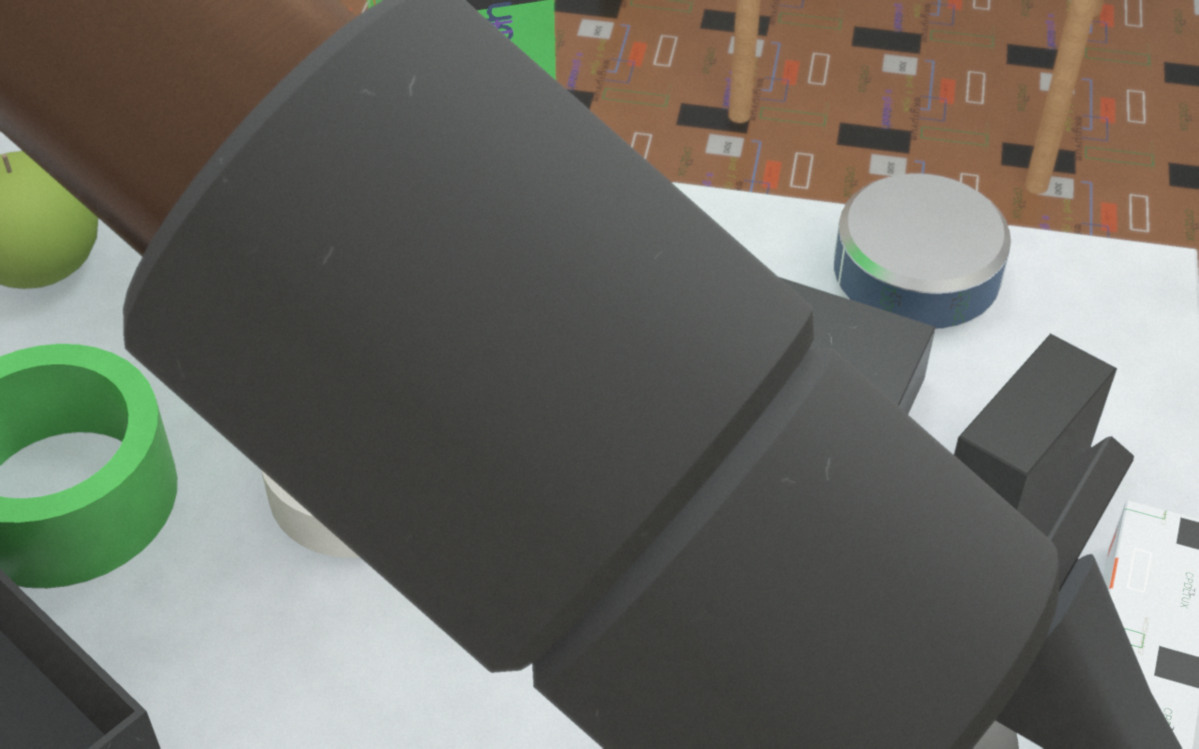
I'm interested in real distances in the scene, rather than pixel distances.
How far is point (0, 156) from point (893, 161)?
145.3 centimetres

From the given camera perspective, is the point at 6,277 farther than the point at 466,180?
Yes

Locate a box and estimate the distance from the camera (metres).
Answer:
(1037,419), 0.738 metres

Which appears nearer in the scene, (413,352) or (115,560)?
(413,352)

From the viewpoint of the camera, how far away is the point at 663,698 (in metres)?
0.231

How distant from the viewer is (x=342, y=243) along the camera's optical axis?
22.3 centimetres

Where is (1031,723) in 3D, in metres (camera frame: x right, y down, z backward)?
(0.068, 0.055, -0.271)

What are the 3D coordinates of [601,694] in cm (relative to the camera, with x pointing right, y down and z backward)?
(0.0, 4.4, -23.6)

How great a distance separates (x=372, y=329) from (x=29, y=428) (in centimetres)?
61.9

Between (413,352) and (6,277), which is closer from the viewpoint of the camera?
(413,352)

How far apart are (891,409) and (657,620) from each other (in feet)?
0.159

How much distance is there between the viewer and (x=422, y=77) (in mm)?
230

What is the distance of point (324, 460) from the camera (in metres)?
0.233

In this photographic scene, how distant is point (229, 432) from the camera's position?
0.801 feet

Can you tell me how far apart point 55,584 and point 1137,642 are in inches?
17.95

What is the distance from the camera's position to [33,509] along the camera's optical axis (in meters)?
0.717

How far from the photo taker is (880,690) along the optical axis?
0.225m

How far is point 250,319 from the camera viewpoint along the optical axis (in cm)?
22.7
